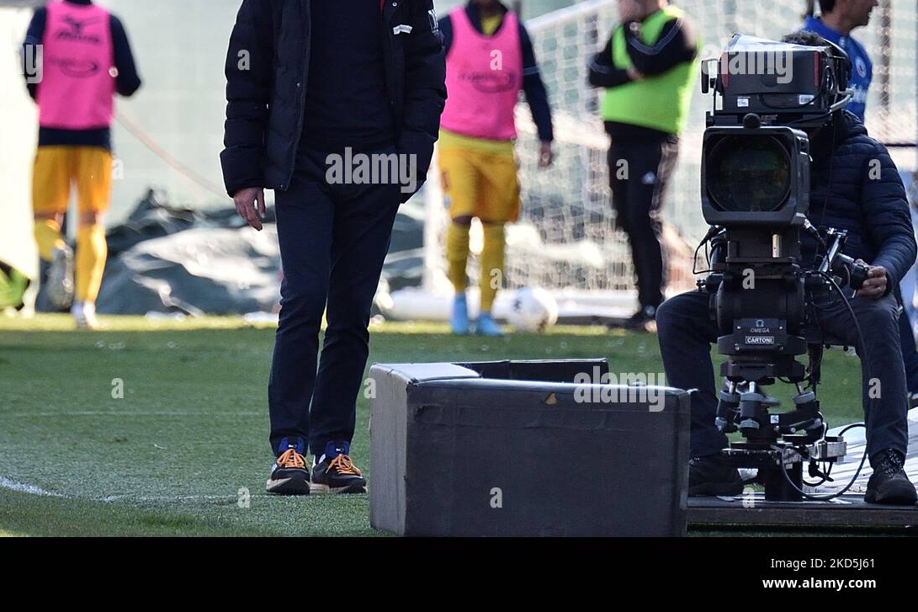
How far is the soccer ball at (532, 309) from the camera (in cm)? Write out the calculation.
Opposite edges: (507, 311), (558, 311)
Physical span ≈ 31.9 cm
Span in pixels = 558 - 507 = 51 px
Focal length ≈ 2070 px
Distance = focal length · physical span / span in pixels = 2070 · 31.9 / 51 = 1294.8 cm
